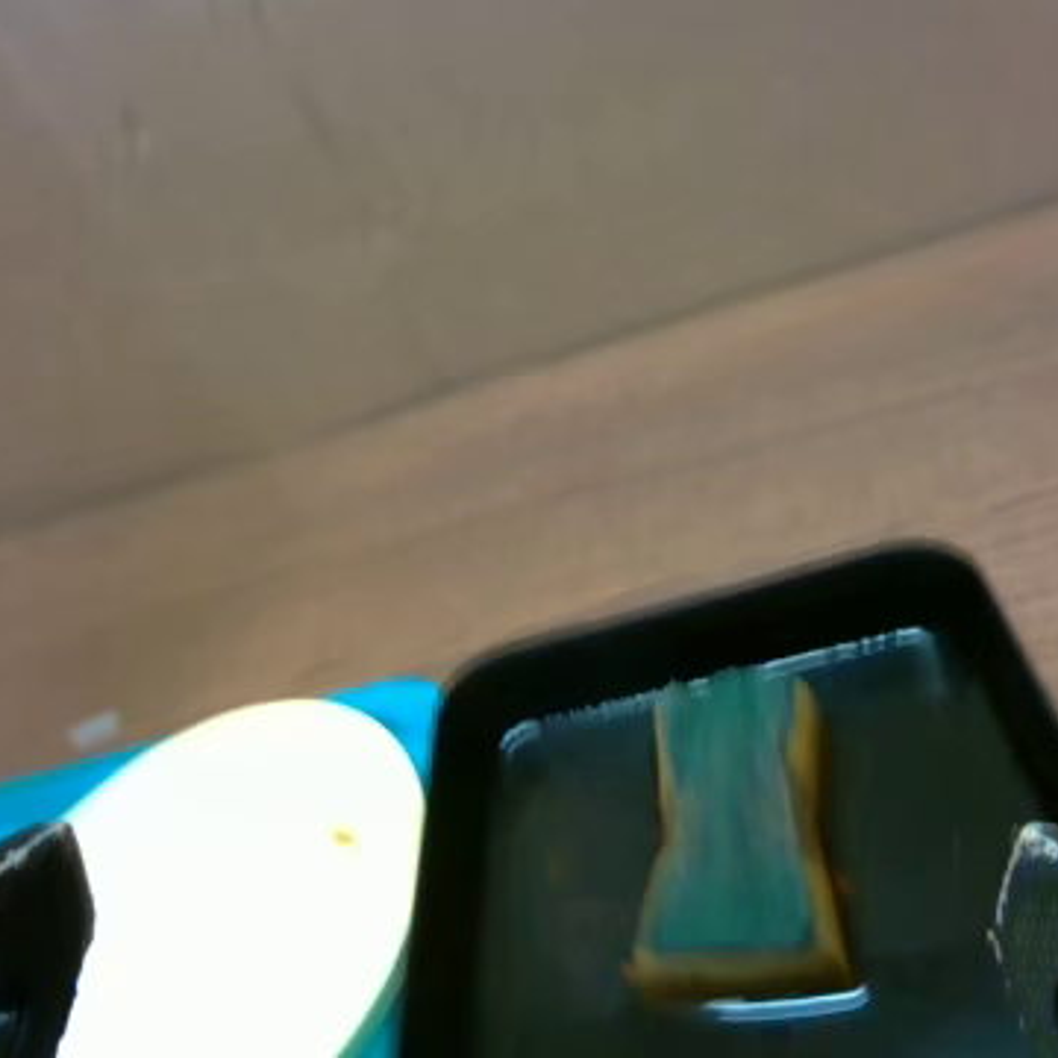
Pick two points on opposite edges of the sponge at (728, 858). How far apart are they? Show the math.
Actual span ≈ 9.4 cm
Endpoints: (708, 679), (744, 997)
Span in pixels = √((744 - 708)² + (997 - 679)²) = 320 px
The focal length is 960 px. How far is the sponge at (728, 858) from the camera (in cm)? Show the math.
Distance from the camera = focal length · actual span / span in pixels = 960 · 9.4 / 320 = 28.2 cm
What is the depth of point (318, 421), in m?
0.68
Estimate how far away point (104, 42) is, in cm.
53.0
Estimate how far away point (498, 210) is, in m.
0.58
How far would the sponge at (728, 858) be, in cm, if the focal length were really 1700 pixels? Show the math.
Distance from the camera = focal length · actual span / span in pixels = 1700 · 9.4 / 320 = 49.9 cm
